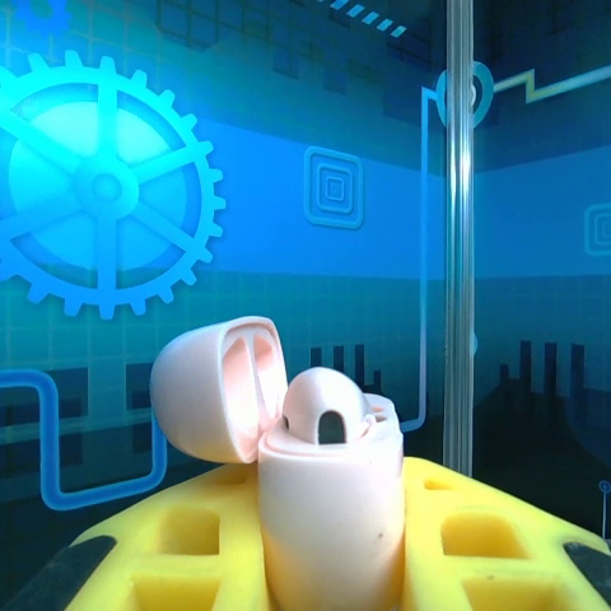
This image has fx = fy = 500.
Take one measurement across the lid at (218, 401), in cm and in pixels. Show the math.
Real size ≈ 2.0 cm
Opposite edges: (218, 323), (218, 461)
Size in pixels = 461 - 323 = 138 px
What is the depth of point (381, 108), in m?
0.813
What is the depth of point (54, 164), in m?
0.517
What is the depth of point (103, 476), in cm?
54.6
